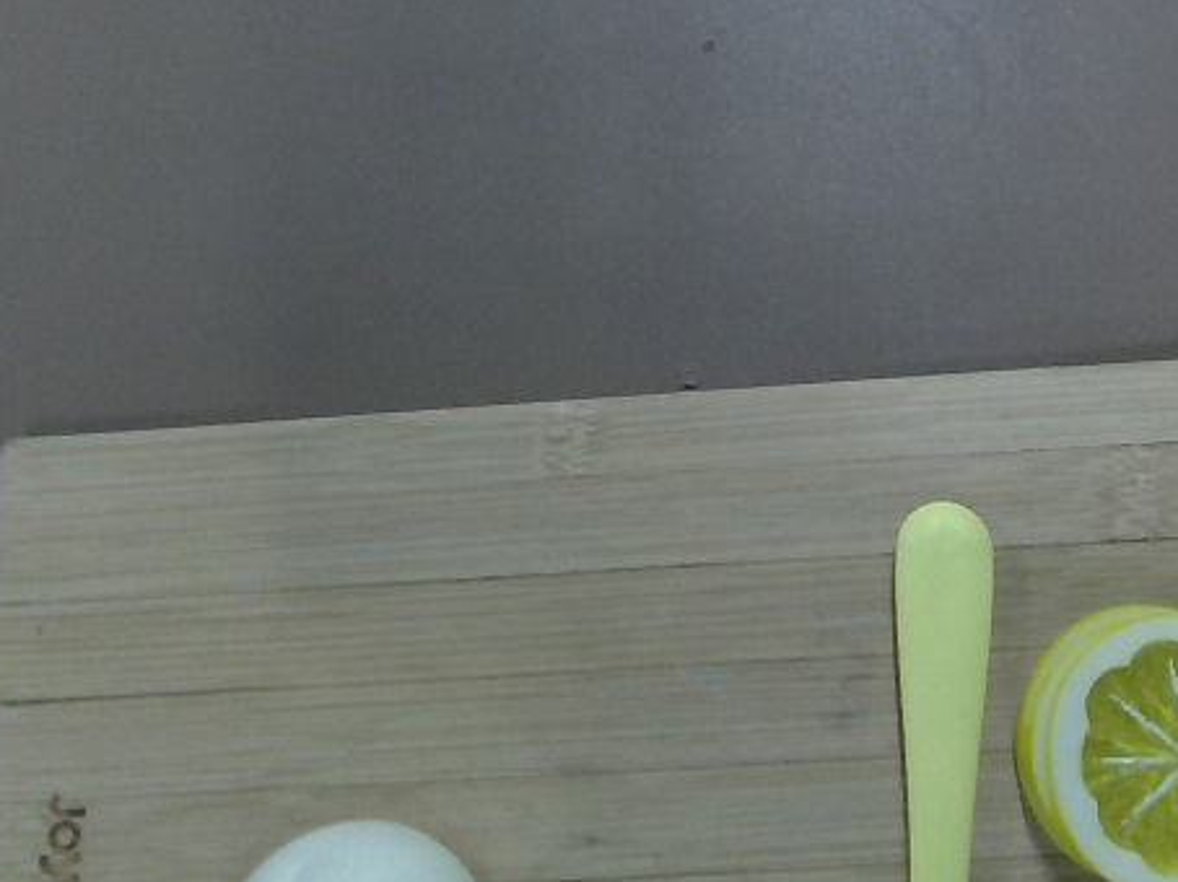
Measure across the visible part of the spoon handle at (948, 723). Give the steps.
Real span ≈ 1.7 cm
Edges: (904, 723), (982, 723)
Span in pixels = 982 - 904 = 78 px
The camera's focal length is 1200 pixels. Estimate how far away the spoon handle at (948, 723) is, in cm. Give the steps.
Distance = focal length * real span / span in pixels = 1200 * 1.7 / 78 = 26.2 cm
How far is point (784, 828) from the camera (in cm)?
27.1
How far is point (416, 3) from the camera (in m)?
0.34
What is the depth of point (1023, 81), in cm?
32.6
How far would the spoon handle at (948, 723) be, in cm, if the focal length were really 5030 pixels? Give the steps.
Distance = focal length * real span / span in pixels = 5030 * 1.7 / 78 = 109.6 cm
